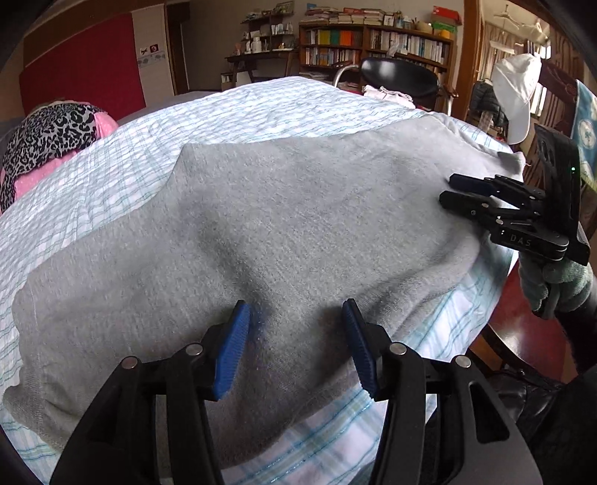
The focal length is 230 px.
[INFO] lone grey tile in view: No.
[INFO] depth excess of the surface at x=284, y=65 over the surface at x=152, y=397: 220 cm.
